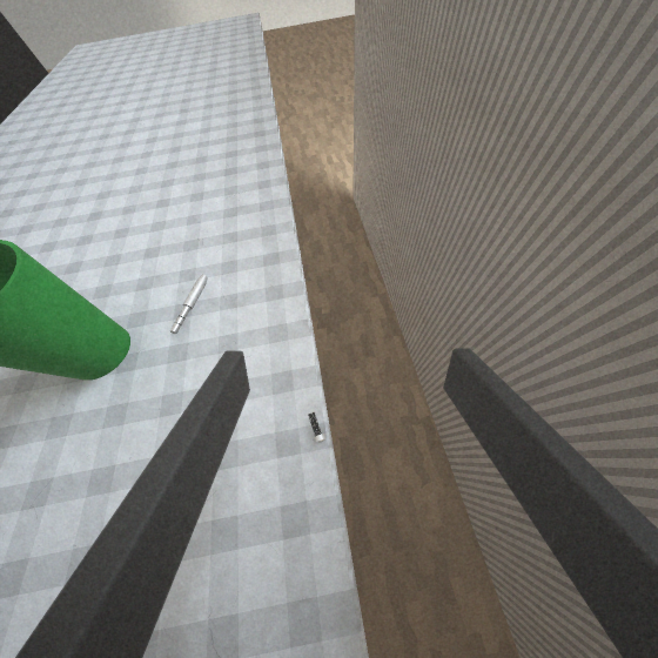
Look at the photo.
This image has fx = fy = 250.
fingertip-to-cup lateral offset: 19.7 centimetres to the left.
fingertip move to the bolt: 1.6 centimetres to the left / 8.5 centimetres down / 4.4 centimetres forward.
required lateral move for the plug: Left.
